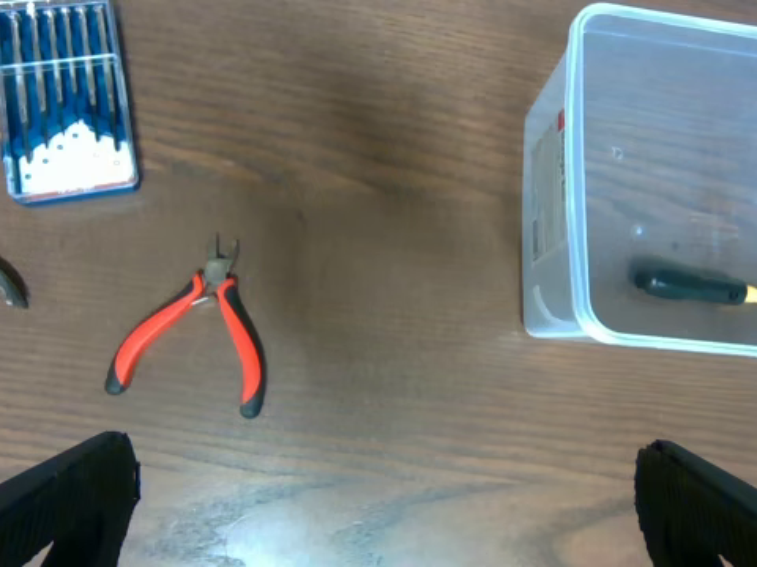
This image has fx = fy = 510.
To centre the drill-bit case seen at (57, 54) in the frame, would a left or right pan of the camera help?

Left.

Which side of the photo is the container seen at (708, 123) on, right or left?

Right.

